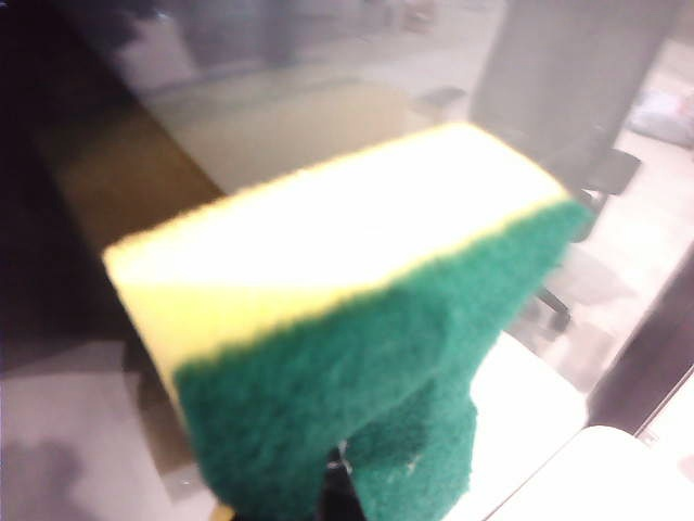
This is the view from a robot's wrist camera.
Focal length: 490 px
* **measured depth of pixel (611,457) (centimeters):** 57.3
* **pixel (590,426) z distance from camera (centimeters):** 62.3
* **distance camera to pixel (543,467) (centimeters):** 55.9
